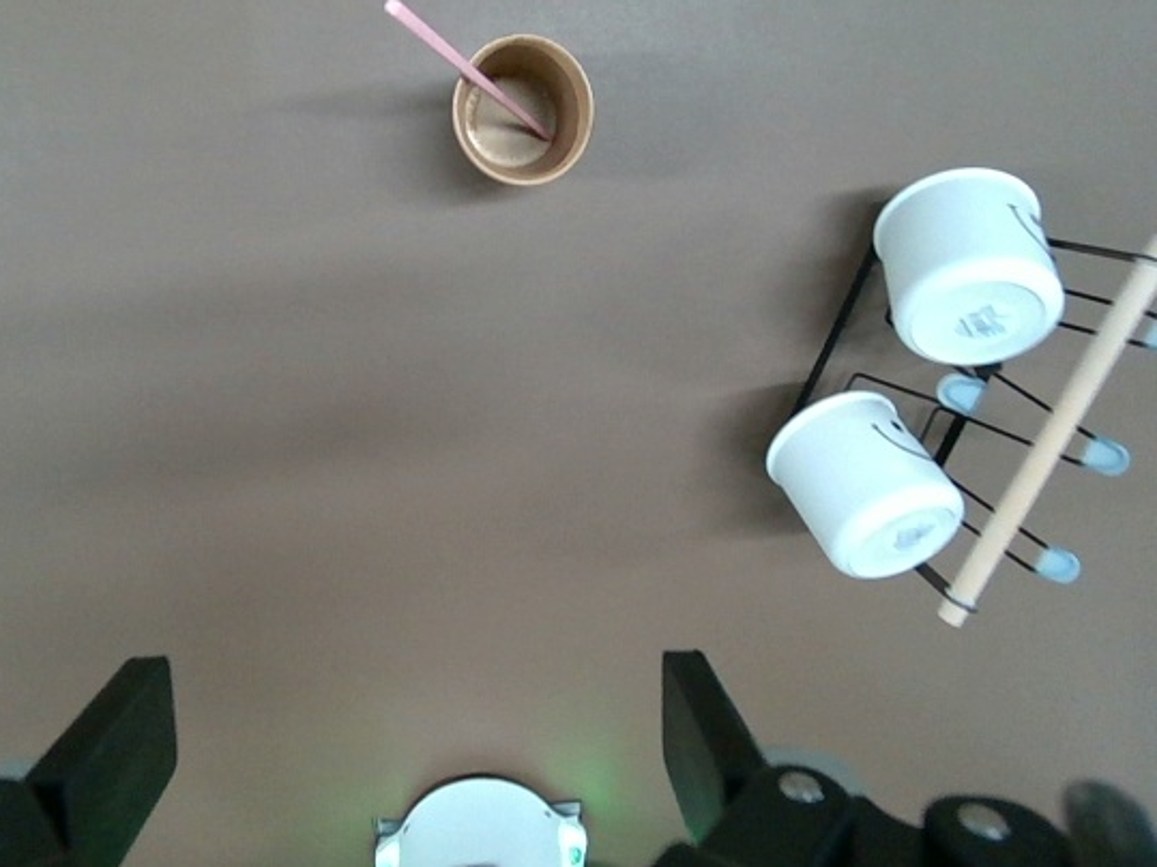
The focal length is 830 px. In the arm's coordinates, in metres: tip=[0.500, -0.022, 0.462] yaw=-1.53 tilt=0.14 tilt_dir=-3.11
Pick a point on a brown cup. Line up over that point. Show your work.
Brown cup: pixel (539, 76)
Going straight down, the gripper lands at: (454, 284)
Error right in the picture: about 0.058 m
Error up in the picture: about 0.142 m
Picture right, in the arm's axes = (cos(yaw), sin(yaw)) = (cos(-1.53), sin(-1.53)) = (0.041, -0.999)
Picture up, in the arm's axes = (-sin(yaw), cos(yaw)) = (0.999, 0.041)
Move = error right * picture right + error up * picture up = 0.058 * (0.041, -0.999) + 0.142 * (0.999, 0.041) = (0.144, -0.052) m
New position = tip + move = (0.500, -0.022) + (0.144, -0.052) = (0.644, -0.074) m
Distance to move = sqrt(0.144^2 + (-0.052)^2) = 0.153 m
Lined up to begin with (within 0.02 m)? 0.153 >= 0.02, so no
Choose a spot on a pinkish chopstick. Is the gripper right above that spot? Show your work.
Pinkish chopstick: pixel (453, 56)
Going straight down, the gripper lands at: (454, 284)
Error right in the picture: about 0.005 m
Error up in the picture: about 0.144 m
Picture right, in the arm's axes = (cos(yaw), sin(yaw)) = (cos(-1.53), sin(-1.53)) = (0.041, -0.999)
Picture up, in the arm's axes = (-sin(yaw), cos(yaw)) = (0.999, 0.041)
Move = error right * picture right + error up * picture up = 0.005 * (0.041, -0.999) + 0.144 * (0.999, 0.041) = (0.144, 0.001) m
New position = tip + move = (0.500, -0.022) + (0.144, 0.001) = (0.644, -0.021) m
Distance to move = sqrt(0.144^2 + 0.001^2) = 0.144 m
Lined up (within 0.02 m)? 0.144 >= 0.02, so no
